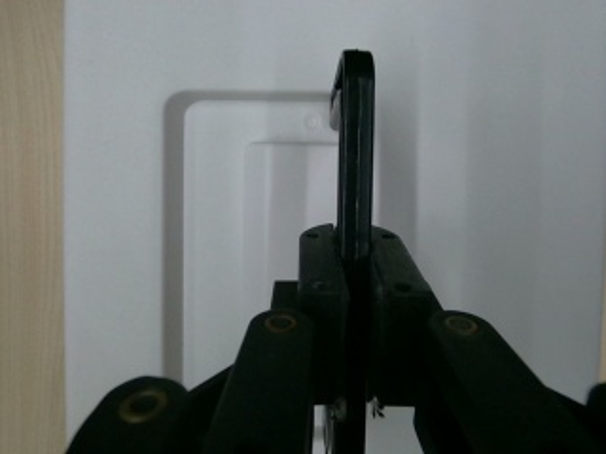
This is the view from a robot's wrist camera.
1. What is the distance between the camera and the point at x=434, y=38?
About 121 millimetres.
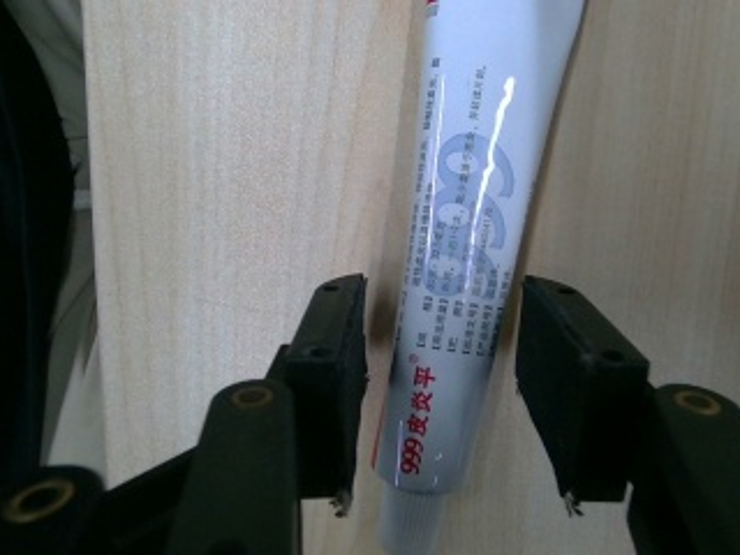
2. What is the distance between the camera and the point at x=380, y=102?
About 113 millimetres.
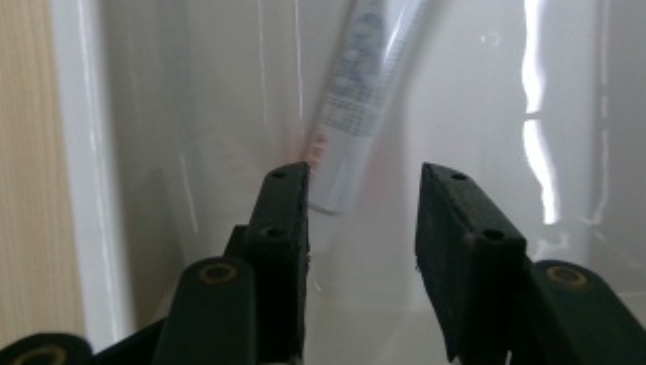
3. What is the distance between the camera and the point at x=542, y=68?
About 177 millimetres.
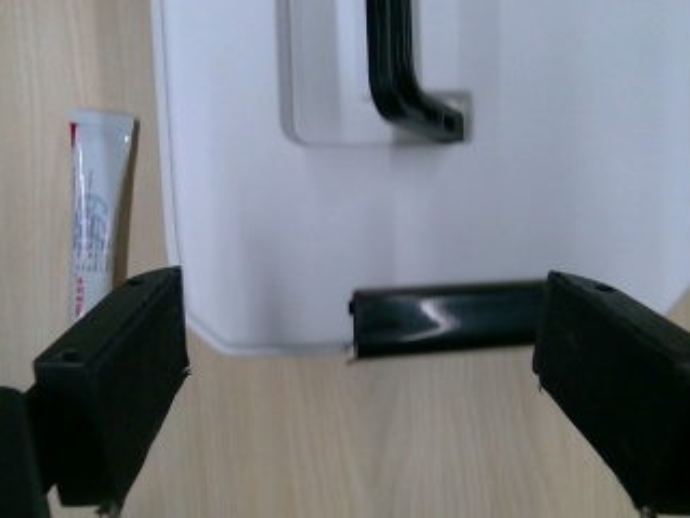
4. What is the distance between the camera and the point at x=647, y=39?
About 158 millimetres.
